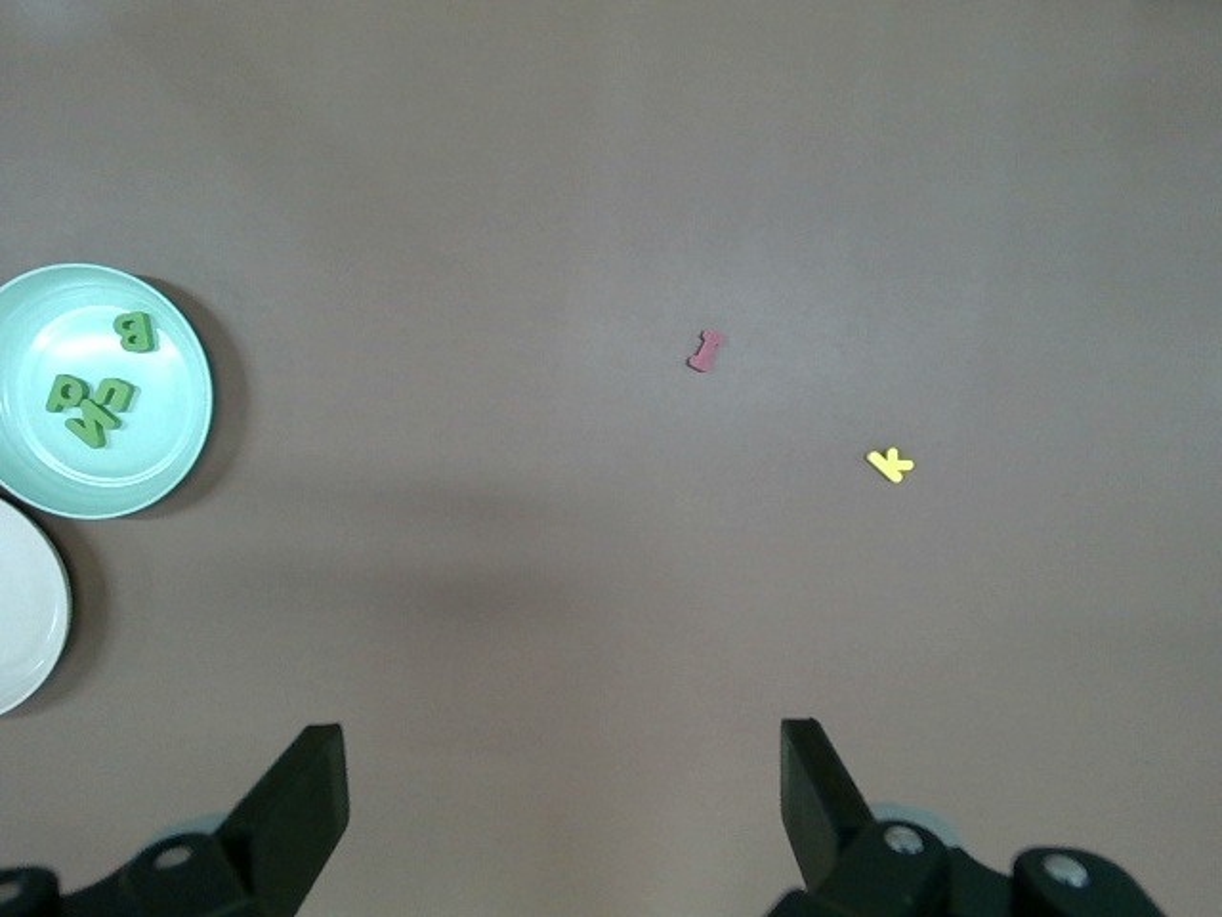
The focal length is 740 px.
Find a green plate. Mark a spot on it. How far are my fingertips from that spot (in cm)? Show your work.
Where the fingertips would meet: at (566, 730), depth ≈ 16.4 cm
Green plate: at (96, 472), depth ≈ 59.3 cm
Forward = object depth − fingertip depth = 59.3 − 16.4 = 42.9 cm
Right of the fingertips ≈ -40.9 cm
Down from the fingertips ≈ -5.1 cm
Straight-line distance = √(forward² + right² + down²) = √(42.9² + (-40.9)² + (-5.1)²) = 59.5 cm
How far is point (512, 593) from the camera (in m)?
0.610
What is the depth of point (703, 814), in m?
0.627
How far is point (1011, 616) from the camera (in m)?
0.614
